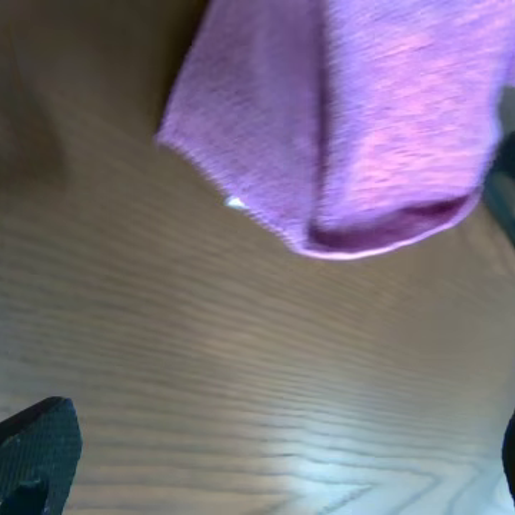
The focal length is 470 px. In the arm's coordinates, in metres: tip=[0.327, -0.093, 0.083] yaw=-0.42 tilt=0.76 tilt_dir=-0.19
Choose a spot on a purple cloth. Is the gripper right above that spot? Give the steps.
Purple cloth: pixel (335, 99)
Spot straight below the gripper: (103, 295)
Offset right in the image ≈ 0.088 m
Offset up in the image ≈ 0.067 m
Image right, in the arm's axes = (cos(yaw), sin(yaw)) = (cos(-0.42), sin(-0.42)) = (0.913, -0.408)
Image up, in the arm's axes = (-sin(yaw), cos(yaw)) = (0.408, 0.913)
Move = offset right * image right + offset up * image up = 0.088 * (0.913, -0.408) + 0.067 * (0.408, 0.913) = (0.108, 0.025) m
New position = tip + move = (0.327, -0.093) + (0.108, 0.025) = (0.435, -0.068) m
Distance to move = sqrt(0.108^2 + 0.025^2) = 0.111 m
Lined up (within 0.02 m)? 0.111 >= 0.02, so no
